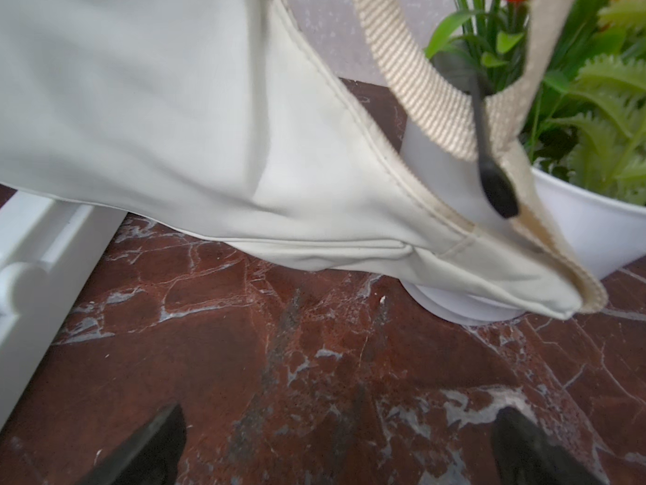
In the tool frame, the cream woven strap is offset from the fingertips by 2.3 centimetres right, 8.2 centimetres up and 1.8 centimetres forward.
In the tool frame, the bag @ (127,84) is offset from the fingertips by 7.4 centimetres left, 8.4 centimetres up and 5.8 centimetres forward.
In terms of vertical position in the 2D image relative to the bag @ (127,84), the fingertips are further down.
